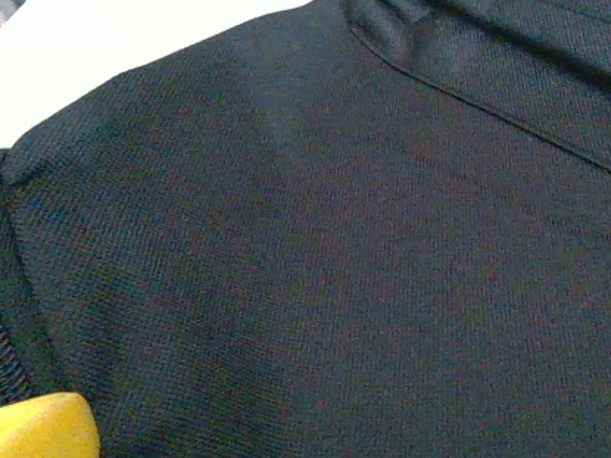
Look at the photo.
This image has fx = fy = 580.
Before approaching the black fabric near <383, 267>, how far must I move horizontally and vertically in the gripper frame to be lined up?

Right: 0.001 m, down: 0.022 m.

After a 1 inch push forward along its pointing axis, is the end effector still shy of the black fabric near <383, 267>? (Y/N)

Y.

